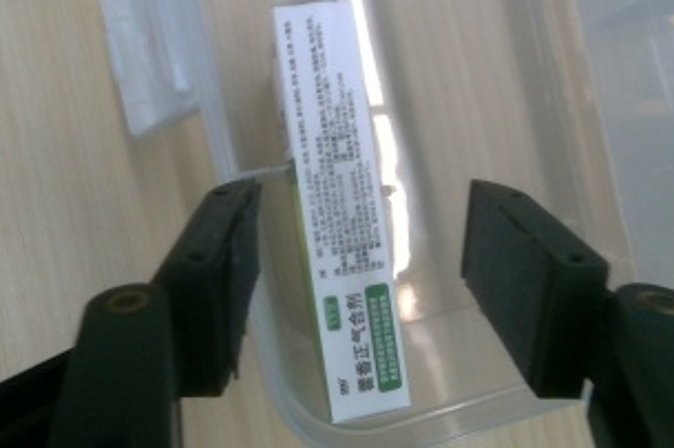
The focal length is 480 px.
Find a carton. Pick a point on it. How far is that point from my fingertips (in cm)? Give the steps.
Where the fingertips would meet: pixel (355, 210), depth ≈ 11.2 cm
Carton: pixel (337, 173), depth ≈ 15.7 cm
Ahead = object depth − fingertip depth = 15.7 − 11.2 = 4.5 cm
Right of the fingertips ≈ -0.2 cm
Down from the fingertips ≈ -1.0 cm
Distance = √(ahead² + right² + down²) = √(4.5² + (-0.2)² + (-1.0)²) = 4.6 cm
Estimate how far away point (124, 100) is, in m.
0.196
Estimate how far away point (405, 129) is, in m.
0.261
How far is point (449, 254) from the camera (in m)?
0.264
